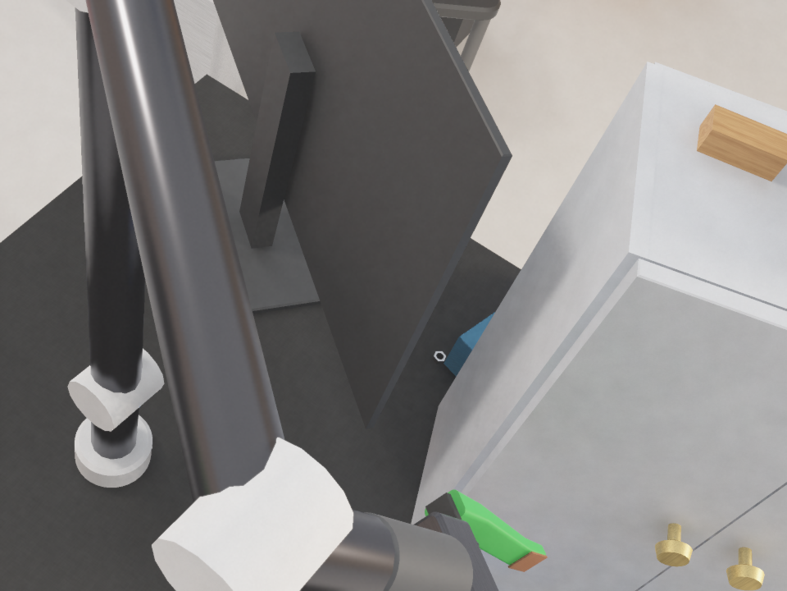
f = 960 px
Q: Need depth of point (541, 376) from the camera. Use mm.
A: 661 mm
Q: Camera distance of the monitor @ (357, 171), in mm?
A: 842 mm
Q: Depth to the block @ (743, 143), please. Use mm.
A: 604 mm
